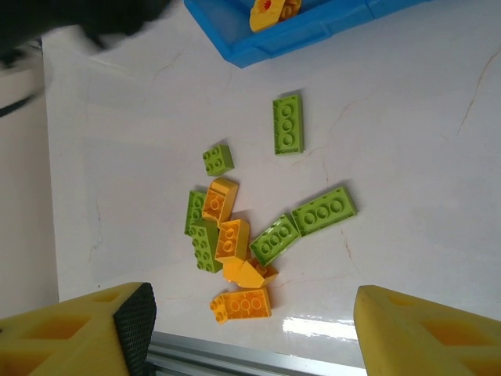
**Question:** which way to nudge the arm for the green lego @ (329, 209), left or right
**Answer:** Right!

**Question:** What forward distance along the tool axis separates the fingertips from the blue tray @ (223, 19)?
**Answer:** 12.0 inches ahead.

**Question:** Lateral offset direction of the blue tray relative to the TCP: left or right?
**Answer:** left

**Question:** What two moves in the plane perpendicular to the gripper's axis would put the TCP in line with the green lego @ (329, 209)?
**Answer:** The gripper should go 3.1 inches right and 3.5 inches down.

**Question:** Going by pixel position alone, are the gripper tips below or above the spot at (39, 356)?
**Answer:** The gripper tips appear above the spot at (39, 356) in the frame.

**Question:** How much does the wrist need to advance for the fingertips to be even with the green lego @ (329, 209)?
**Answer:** About 7.9 inches along the axis.

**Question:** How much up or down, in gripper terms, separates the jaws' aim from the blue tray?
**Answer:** About 3.4 inches up.

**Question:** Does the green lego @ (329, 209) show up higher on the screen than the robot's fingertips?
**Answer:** Yes.

